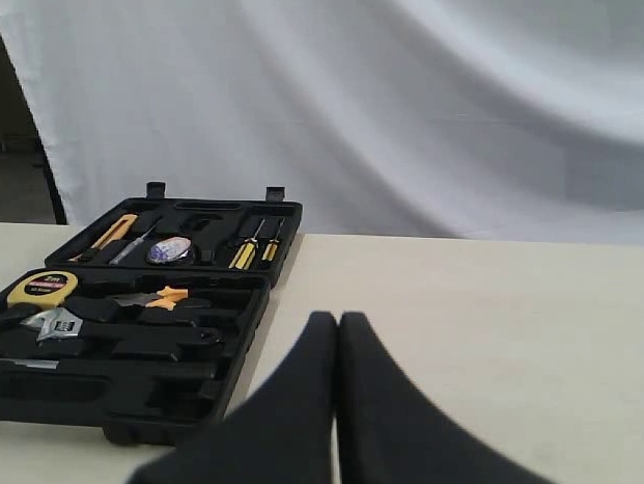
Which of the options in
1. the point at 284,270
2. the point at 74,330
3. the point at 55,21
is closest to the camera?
the point at 74,330

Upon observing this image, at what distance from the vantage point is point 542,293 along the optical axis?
0.559 metres

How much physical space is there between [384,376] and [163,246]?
554 millimetres

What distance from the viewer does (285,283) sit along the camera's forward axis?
23.02 inches

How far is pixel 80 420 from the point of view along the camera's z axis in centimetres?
36.9

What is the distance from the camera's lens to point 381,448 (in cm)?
6.4

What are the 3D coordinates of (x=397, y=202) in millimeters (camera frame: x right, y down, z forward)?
(154, -82, 1038)

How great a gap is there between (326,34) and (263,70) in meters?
0.137

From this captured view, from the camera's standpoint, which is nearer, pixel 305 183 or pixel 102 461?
pixel 102 461

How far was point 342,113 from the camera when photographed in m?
0.981

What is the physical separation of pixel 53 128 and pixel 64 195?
0.152 metres

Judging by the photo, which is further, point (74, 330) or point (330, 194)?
point (330, 194)

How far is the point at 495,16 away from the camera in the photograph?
0.877 m

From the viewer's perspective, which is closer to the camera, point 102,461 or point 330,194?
point 102,461

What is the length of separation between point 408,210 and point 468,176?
135 mm

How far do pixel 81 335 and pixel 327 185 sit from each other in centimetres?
66.4

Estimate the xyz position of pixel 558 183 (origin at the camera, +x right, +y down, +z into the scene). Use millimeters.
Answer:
(460, -114, 996)

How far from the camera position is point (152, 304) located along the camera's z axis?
1.681ft

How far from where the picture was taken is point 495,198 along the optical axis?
1.024m

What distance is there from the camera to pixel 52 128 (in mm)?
1082

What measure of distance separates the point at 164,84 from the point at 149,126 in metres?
0.098

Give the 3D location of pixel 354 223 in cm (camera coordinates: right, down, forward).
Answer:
(6.8, -3.9, 108.1)

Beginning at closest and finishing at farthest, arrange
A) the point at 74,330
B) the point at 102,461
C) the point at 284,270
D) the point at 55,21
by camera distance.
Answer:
the point at 102,461, the point at 74,330, the point at 284,270, the point at 55,21
